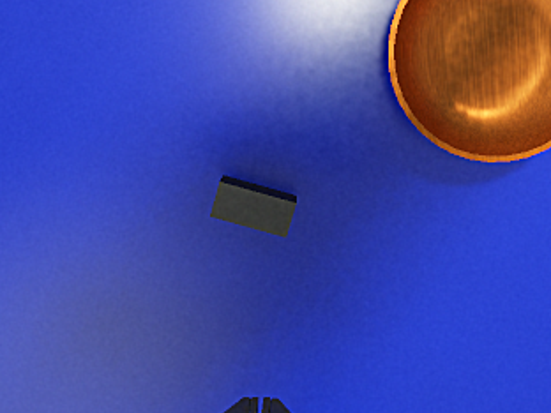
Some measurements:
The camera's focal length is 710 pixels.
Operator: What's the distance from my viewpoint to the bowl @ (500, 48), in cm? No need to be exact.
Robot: About 37 cm.
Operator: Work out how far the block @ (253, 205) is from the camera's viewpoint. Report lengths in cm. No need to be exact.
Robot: About 38 cm.
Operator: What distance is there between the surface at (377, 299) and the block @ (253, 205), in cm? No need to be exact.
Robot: About 9 cm.
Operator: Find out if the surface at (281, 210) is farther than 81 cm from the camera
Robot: No.
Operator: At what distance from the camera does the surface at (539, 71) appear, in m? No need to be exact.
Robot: About 0.38 m.
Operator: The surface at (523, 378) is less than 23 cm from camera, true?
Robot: No.
